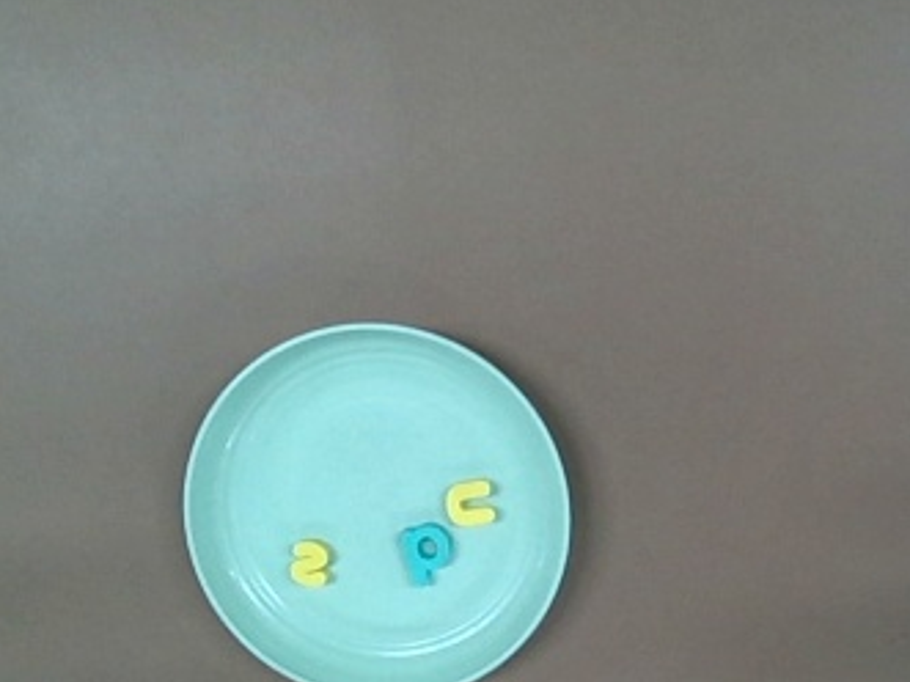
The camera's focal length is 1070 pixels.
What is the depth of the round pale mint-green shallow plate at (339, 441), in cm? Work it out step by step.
Physical size ≈ 19.7 cm
Opposite edges: (185, 512), (570, 512)
Size in the image = 570 - 185 = 385 px
Distance = focal length × physical size / size in the image = 1070 × 19.7 / 385 = 54.8 cm
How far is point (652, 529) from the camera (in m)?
0.564
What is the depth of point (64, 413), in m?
0.562
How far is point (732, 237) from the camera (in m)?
0.534
